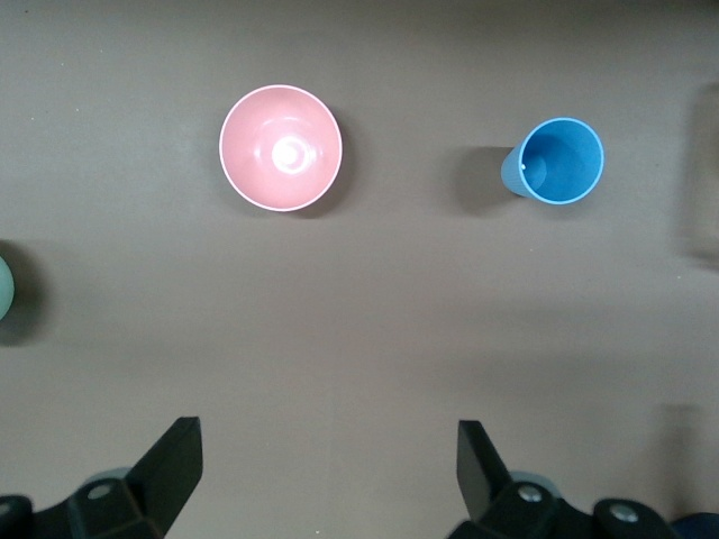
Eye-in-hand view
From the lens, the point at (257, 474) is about 0.585 metres away.
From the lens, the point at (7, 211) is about 0.549 metres away.
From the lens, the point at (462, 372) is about 0.561 metres away.
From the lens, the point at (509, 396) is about 0.564 metres away.
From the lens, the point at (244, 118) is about 0.492 metres away.
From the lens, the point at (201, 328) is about 0.562 metres away.
